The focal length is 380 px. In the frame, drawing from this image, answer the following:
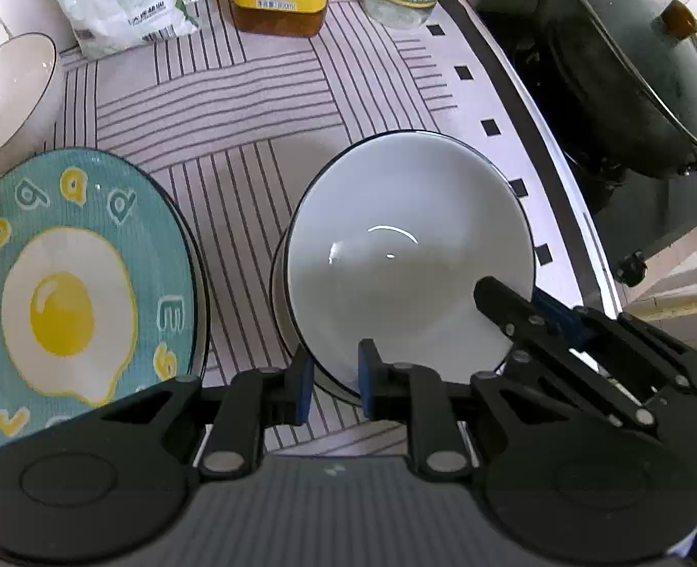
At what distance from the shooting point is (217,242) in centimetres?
23.2

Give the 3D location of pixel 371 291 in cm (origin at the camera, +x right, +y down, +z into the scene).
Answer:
(1.2, 0.4, 19.2)

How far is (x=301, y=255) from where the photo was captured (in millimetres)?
158

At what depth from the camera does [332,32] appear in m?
0.27

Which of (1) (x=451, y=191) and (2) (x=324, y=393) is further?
(2) (x=324, y=393)

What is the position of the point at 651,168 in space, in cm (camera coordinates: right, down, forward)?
(31.0, -10.8, 28.1)

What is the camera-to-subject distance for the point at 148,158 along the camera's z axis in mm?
231

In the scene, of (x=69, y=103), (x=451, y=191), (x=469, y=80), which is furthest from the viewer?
(x=469, y=80)

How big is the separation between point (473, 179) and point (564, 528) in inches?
5.99

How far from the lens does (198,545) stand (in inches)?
1.62

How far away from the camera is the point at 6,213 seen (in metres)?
0.17

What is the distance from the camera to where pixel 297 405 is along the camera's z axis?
0.311 feet

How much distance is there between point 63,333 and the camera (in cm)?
18.4

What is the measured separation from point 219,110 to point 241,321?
151 millimetres

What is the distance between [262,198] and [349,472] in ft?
0.68

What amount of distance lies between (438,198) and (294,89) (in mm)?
154

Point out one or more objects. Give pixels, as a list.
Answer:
- small white bowl (2, 99)

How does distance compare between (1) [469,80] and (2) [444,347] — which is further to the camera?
(1) [469,80]
